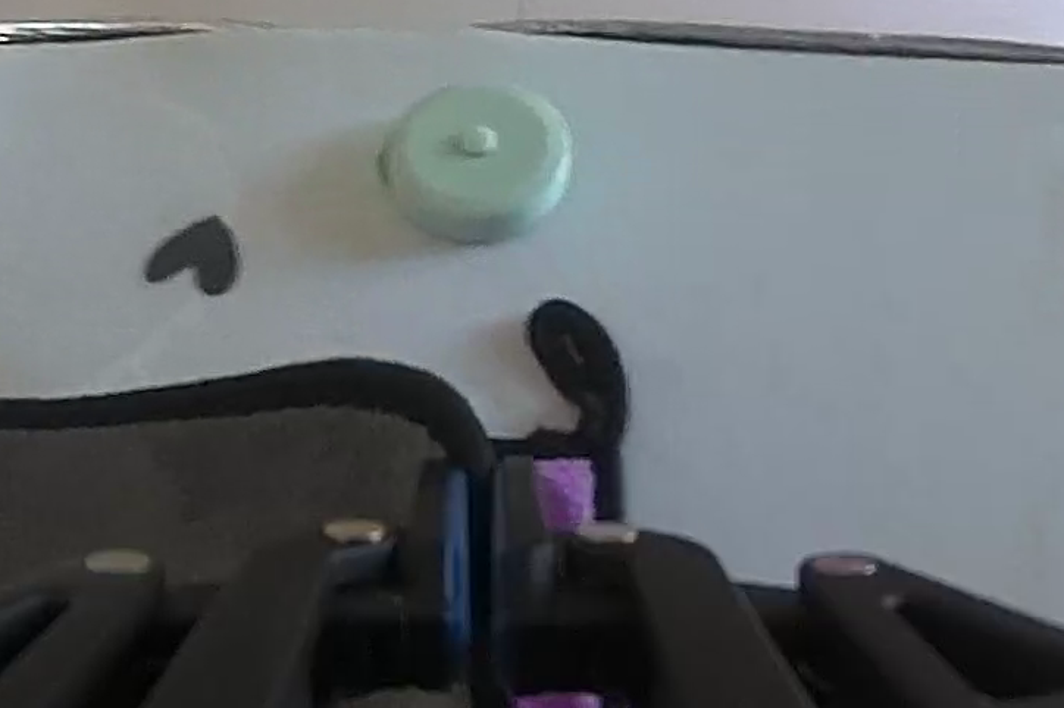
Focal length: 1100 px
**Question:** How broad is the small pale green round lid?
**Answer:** 52 mm

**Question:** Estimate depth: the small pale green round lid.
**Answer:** 299 mm

